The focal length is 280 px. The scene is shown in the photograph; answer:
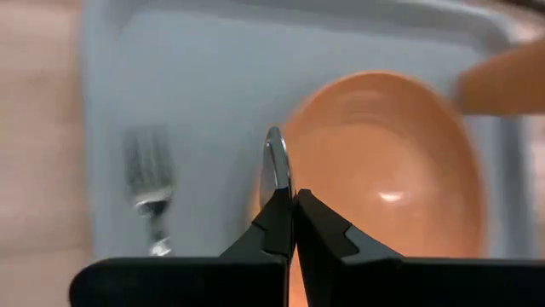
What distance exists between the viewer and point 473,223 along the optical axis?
0.274m

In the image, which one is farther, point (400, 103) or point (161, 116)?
point (400, 103)

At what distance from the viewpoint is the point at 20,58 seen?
0.572 feet

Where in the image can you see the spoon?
(274, 164)

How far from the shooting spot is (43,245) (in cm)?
17.6

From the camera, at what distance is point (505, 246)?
0.357m

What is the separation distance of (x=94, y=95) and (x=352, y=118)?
0.207 m

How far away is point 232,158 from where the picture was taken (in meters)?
0.222

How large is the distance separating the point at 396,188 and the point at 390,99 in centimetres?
8.9

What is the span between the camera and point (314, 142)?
24.3 centimetres

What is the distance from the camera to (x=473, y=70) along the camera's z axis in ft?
0.939

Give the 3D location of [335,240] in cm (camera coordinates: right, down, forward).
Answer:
(1.4, 2.0, 6.6)

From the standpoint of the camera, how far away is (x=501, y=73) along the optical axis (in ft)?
0.825

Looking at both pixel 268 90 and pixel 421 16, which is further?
pixel 421 16

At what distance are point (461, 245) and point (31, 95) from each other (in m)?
0.377

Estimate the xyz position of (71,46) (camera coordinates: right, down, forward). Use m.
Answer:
(-0.137, -0.074, 0.185)

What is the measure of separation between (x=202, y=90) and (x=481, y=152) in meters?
0.343

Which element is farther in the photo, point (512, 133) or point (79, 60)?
point (512, 133)
